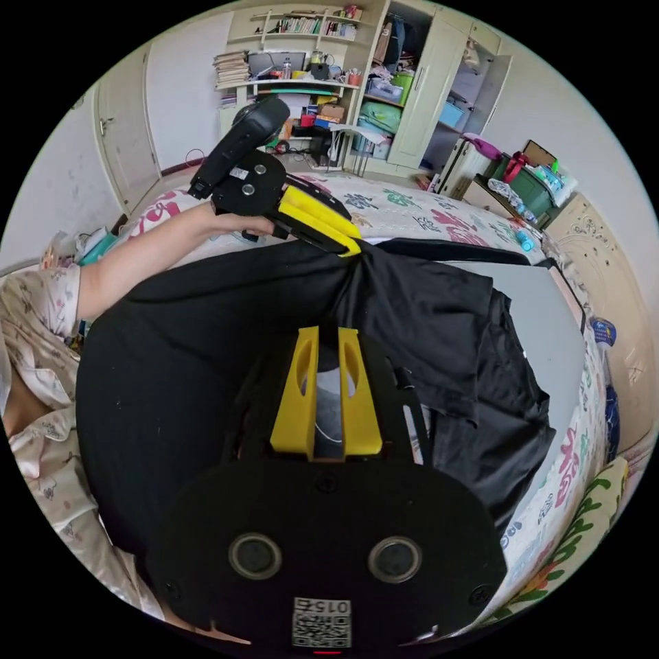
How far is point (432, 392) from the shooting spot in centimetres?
21.2

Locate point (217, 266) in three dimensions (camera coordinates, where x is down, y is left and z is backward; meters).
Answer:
(-0.099, 0.165, -0.249)

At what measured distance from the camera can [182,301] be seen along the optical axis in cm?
21.6

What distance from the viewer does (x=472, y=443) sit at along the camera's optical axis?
0.609ft

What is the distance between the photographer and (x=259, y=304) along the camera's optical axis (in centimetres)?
23.2

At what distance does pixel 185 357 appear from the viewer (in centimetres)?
19.0

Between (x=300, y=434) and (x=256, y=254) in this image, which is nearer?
(x=300, y=434)

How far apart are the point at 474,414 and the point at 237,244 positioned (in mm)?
441

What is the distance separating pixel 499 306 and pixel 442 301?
0.538ft

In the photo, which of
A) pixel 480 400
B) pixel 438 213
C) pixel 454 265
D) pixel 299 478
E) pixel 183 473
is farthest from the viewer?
pixel 438 213

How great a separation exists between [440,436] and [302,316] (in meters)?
0.221

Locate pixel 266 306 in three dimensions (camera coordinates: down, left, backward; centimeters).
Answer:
(-3.4, 7.9, -23.3)

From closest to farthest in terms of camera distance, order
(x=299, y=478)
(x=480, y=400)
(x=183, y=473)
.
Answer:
1. (x=299, y=478)
2. (x=183, y=473)
3. (x=480, y=400)

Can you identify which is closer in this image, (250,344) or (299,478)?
(299,478)

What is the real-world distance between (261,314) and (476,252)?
56.8 centimetres

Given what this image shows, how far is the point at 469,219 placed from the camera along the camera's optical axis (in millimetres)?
573

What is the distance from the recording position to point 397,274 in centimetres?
27.7

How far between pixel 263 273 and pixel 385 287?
0.573 ft

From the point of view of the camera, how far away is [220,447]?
0.519 ft

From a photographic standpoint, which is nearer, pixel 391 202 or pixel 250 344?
pixel 250 344

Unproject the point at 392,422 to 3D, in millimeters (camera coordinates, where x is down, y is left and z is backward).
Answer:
(33, -24, -66)

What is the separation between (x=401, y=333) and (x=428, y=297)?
0.302 feet

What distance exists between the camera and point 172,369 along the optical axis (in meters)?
0.181
